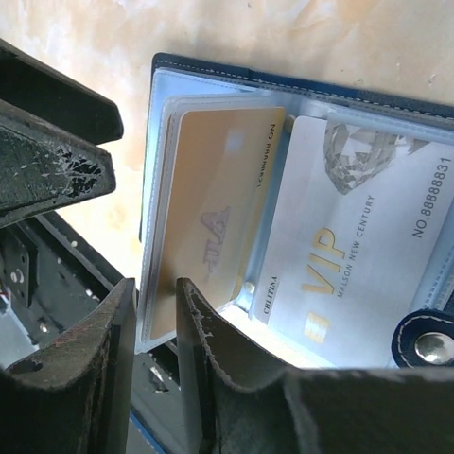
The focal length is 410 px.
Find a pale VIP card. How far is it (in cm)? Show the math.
Location: (371, 180)
Edges: (272, 228), (426, 263)
Apparent span = √((426 − 272)² + (263 − 228)²) = 158 px
Real span ≈ 5.4 cm
Depth = focal length × real span ÷ apparent span = 410 × 5.4 ÷ 158 = 14.0 cm
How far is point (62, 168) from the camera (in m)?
0.114
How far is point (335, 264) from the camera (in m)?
0.146
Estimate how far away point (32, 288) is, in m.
0.379
